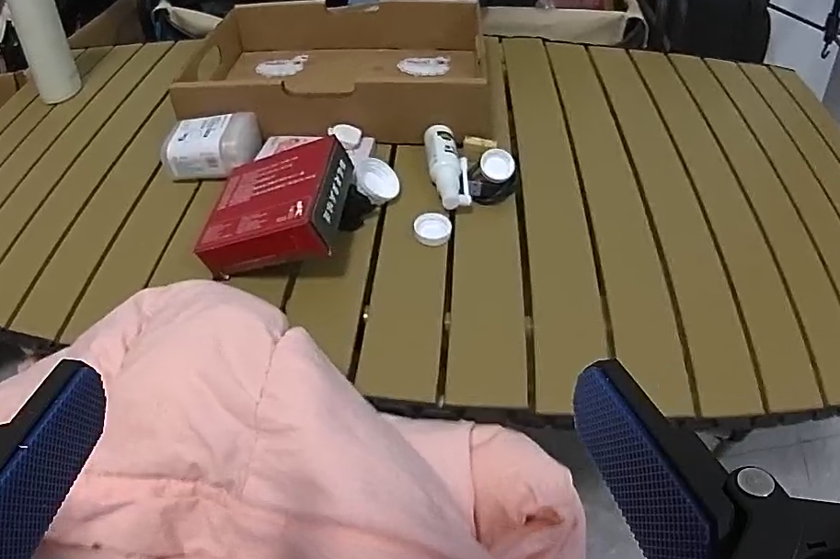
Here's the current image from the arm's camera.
Prompt: Which way, left or right in the camera view, would the tall white flask need to slide to close the horizontal gap with the loose white cap at pixel (431, 227)?
Response: Right

Prompt: From the viewpoint of someone standing in front of the camera but facing away from the lens, on which side, left or right, does the dark jar sit relative to the tall white flask?
Response: Right

Prompt: For a person standing where the camera is and facing the same way, which hand, right or left, is farther from the pink garment at pixel (258, 496)?
Response: Right

